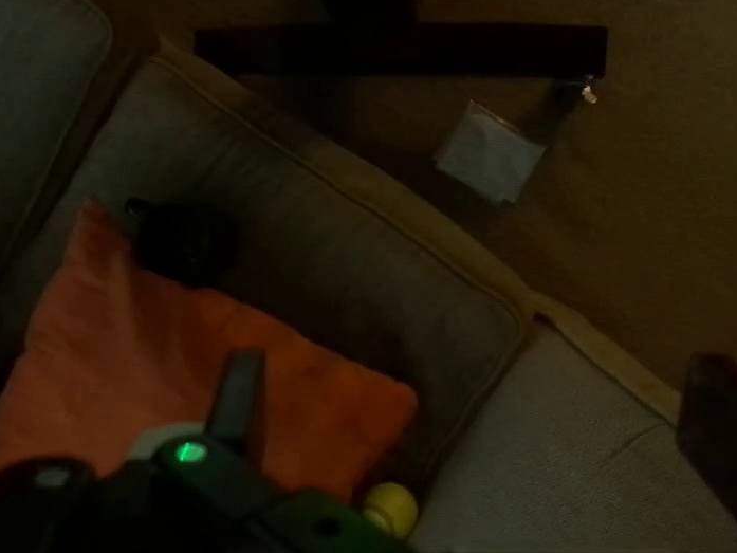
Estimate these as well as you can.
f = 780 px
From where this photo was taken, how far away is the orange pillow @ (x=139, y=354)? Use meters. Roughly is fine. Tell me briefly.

From where the picture was taken, the orange pillow @ (x=139, y=354) is about 0.74m away.

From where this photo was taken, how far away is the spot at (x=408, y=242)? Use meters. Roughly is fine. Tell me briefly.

From where the picture was taken, the spot at (x=408, y=242) is about 0.87m away.

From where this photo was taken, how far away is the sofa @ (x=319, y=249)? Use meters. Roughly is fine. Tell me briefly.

From where the picture was taken, the sofa @ (x=319, y=249) is about 0.88m away.

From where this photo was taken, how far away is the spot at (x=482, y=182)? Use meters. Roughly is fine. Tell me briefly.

From where the picture was taken, the spot at (x=482, y=182) is about 1.29m away.

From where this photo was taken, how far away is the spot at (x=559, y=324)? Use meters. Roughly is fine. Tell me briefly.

From where the picture was taken, the spot at (x=559, y=324) is about 0.86m away.

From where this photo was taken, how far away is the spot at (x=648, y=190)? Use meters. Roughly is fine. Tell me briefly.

From where the picture was taken, the spot at (x=648, y=190) is about 1.28m away.

